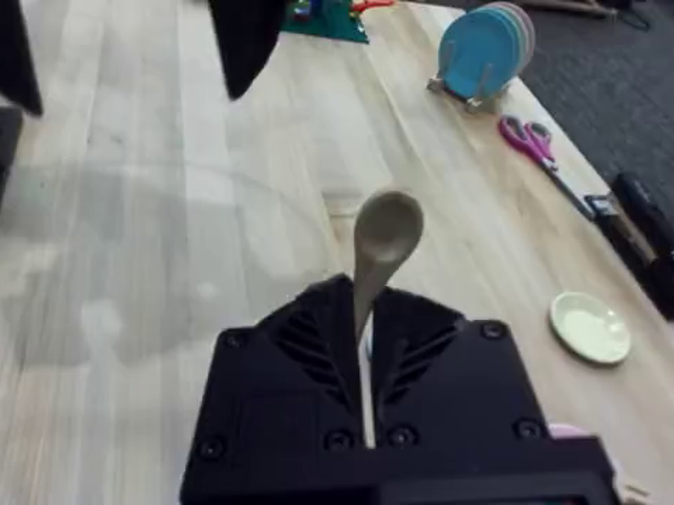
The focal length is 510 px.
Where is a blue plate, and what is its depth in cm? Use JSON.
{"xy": [483, 35], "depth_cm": 70.5}
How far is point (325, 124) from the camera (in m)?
0.637
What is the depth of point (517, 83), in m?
0.840
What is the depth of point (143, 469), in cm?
32.3
